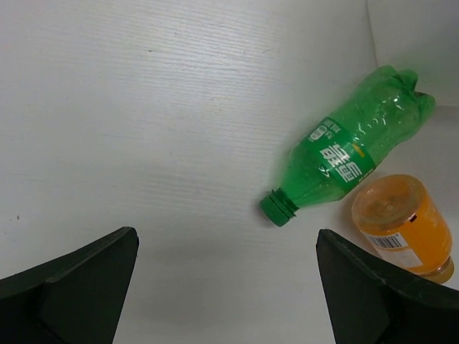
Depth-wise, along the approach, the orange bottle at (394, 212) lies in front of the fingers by 8.0 cm.
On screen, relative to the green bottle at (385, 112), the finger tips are lower.
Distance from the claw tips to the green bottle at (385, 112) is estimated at 17.7 cm.
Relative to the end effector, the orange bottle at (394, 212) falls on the right.
